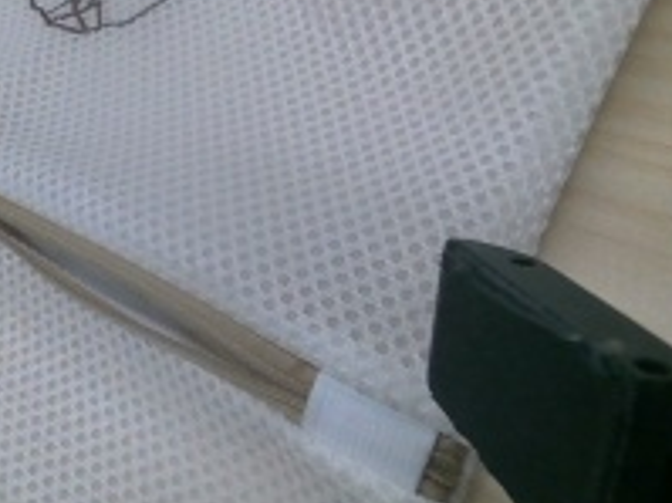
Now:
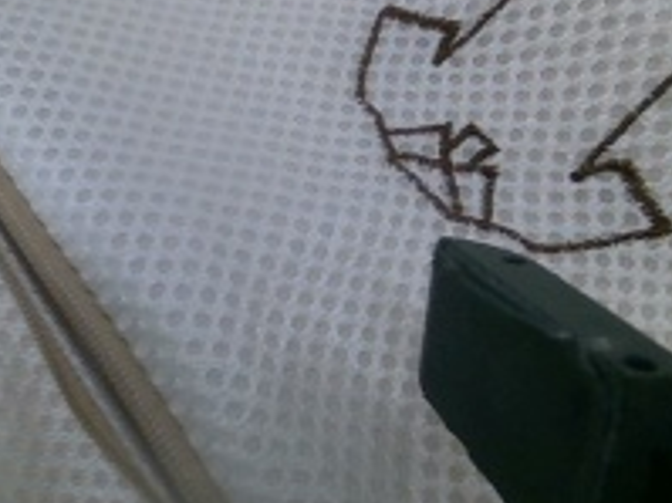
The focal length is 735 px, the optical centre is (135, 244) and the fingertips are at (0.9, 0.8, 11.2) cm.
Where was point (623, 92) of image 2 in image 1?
out of view
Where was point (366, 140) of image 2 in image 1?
[36, 22]
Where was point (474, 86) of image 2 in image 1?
out of view
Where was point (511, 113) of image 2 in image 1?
out of view
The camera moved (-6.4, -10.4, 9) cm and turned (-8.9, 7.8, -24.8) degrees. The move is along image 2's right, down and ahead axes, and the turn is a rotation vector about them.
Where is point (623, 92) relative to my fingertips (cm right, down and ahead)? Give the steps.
Match in image 1: out of view, so can't triangulate
Estimated depth ≈ 12.6 cm
Right of the camera = (x − centre x) × depth ÷ focal length = (623 − 135) × 12.6 ÷ 735 = 8.4 cm
Down from the camera = (y − centre y) × depth ÷ focal length = (92 − 244) × 12.6 ÷ 735 = -2.6 cm
From the fingertips = (right, down, depth) − fingertips = (8.4, -2.6, 12.6) − (0.9, 0.8, 11.2) = (7.5, -3.4, 1.4) cm
Between the fingers? no
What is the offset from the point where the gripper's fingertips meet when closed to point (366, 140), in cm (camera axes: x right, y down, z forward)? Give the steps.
Match in image 1: (36, 22)
Lens distortion: small
With the camera's turn undone = (36, 22) rotated by (8.9, -7.8, 24.8) degrees = (63, -158)
Parallax in x = 63 − 366 = -303 px
Pixels from centre = 63 − 135 = -72 px
Depth = (focal length × move right − pixels from centre × move ahead) ÷ parallax = (735 × (-6.4) − (-72) × 9) ÷ (-303) = (-4704 − (-648)) ÷ (-303) = -4056 ÷ (-303) = 13.4 cm
Right of the camera = (x − centre x) × depth ÷ focal length = (366 − 135) × 13.4 ÷ 735 = 4.2 cm
Down from the camera = (y − centre y) × depth ÷ focal length = (140 − 244) × 13.4 ÷ 735 = -1.9 cm
From the fingertips = (right, down, depth) − fingertips = (4.2, -1.9, 13.4) − (0.9, 0.8, 11.2) = (3.3, -2.7, 2.2) cm
Between the fingers? no
